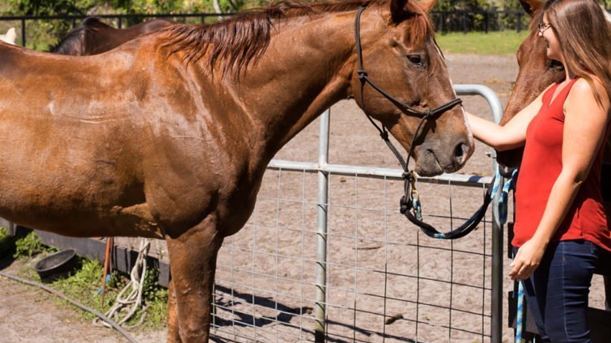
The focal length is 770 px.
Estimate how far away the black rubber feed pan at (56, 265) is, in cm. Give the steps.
Edges: (37, 274), (77, 255)
Real span ≈ 36.0 cm
Apparent span = sqrt((77 - 37)^2 + (274 - 255)^2) = 44 px
Distance from the camera = focal length * real span / apparent span = 770 * 36.0 / 44 = 630.0 cm
